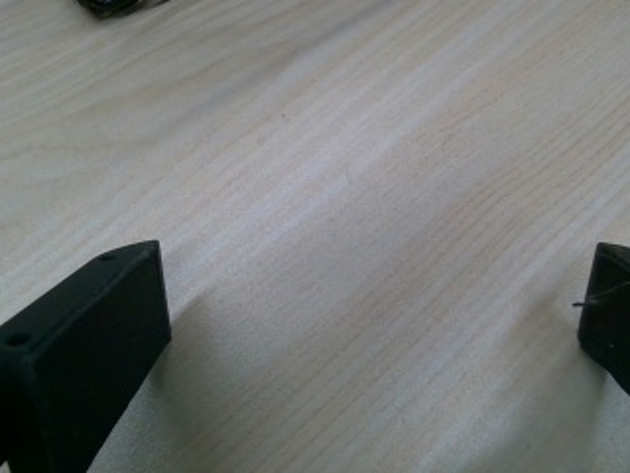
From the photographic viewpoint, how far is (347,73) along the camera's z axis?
133 mm

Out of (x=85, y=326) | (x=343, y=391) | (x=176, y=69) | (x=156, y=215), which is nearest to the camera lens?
(x=85, y=326)

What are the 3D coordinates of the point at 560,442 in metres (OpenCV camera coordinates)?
(0.051, 0.043, 0.085)

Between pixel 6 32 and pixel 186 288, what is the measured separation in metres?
0.118

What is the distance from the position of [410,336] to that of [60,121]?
0.118 meters

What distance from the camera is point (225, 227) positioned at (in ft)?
0.367

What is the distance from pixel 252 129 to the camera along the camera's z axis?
125mm

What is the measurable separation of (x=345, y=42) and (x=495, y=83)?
4.9cm

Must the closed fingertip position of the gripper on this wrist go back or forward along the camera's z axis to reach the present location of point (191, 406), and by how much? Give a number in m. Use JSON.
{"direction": "back", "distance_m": 0.020}

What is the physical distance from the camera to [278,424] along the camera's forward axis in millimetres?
91

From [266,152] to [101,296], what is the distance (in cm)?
6.7

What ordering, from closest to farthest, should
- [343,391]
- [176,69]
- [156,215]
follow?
1. [343,391]
2. [156,215]
3. [176,69]

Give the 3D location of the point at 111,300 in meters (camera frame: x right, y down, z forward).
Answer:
(-0.032, 0.010, 0.068)

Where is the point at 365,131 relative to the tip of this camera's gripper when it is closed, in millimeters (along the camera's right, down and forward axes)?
(0, -38, 10)

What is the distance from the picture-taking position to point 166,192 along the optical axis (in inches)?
4.62

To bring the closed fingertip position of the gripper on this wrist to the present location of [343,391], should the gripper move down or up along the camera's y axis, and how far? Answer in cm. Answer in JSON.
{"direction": "down", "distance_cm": 2.6}

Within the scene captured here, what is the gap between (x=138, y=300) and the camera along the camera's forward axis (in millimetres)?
76

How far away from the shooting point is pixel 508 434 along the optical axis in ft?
0.285

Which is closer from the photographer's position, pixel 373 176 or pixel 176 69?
pixel 373 176

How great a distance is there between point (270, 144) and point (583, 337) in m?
0.093

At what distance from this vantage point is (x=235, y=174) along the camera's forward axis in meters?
0.119

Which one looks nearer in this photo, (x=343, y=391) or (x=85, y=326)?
(x=85, y=326)

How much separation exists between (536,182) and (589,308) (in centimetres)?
4.2

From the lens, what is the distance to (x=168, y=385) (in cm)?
9.5

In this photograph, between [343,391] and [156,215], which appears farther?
[156,215]

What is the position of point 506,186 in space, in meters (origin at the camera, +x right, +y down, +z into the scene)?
(0.052, -0.014, 0.112)

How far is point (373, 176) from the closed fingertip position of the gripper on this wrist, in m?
0.024
